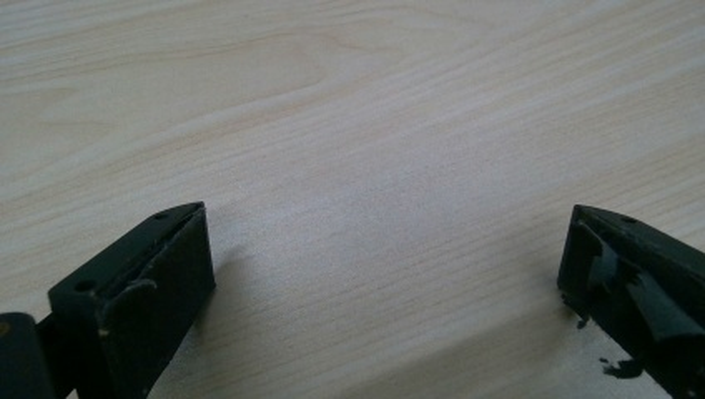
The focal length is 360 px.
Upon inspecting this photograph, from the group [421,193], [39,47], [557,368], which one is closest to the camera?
[557,368]

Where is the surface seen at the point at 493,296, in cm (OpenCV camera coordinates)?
(3.8, 2.6, 9.8)

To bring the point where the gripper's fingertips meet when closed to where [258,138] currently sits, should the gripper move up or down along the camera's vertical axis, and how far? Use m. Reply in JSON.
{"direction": "up", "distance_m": 0.028}

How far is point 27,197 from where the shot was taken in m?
0.112

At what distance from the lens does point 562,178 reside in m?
0.111

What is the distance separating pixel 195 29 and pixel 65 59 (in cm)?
4.9

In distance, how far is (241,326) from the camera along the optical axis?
96mm

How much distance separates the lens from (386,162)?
0.376 feet

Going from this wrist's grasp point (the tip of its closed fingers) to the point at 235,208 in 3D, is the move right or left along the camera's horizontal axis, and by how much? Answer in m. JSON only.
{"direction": "left", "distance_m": 0.045}

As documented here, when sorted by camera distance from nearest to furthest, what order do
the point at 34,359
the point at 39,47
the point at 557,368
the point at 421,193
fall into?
the point at 34,359
the point at 557,368
the point at 421,193
the point at 39,47

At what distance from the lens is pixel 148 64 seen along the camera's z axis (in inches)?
5.31

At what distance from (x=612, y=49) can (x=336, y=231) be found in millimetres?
124

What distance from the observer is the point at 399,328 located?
0.095m

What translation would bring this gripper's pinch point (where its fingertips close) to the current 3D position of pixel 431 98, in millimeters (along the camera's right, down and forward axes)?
(18, -42, 11)

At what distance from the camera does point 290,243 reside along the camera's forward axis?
105 mm

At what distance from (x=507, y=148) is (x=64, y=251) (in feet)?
0.455

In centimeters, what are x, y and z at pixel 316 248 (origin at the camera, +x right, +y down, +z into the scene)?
(-1.0, 1.4, 10.5)

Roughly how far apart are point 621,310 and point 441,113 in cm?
7.6

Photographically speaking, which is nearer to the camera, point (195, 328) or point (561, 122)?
point (195, 328)

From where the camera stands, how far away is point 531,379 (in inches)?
3.52

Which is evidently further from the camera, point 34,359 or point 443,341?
point 443,341

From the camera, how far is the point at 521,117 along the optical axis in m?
0.121

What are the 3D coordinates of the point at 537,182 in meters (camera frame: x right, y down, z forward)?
(0.057, -0.006, 0.111)

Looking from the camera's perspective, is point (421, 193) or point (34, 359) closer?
point (34, 359)

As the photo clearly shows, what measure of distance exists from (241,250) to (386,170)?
50 mm

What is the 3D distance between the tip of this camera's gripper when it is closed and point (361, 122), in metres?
0.035

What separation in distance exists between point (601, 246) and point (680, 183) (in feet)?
0.201
